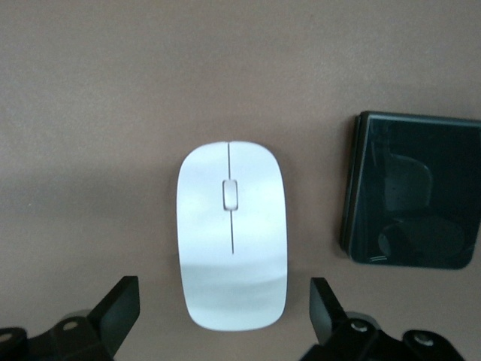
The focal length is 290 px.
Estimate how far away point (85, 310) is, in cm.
17.7
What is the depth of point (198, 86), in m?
0.156
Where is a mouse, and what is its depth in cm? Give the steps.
Position in the image: (231, 199)
Edge pixels: (230, 141), (234, 330)
Size in pixels = √((234 - 230)² + (330 - 141)²) = 189 px
Actual size ≈ 10.2 cm
Distance from the camera = focal length × actual size / size in pixels = 290 × 10.2 / 189 = 15.7 cm
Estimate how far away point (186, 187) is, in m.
0.146
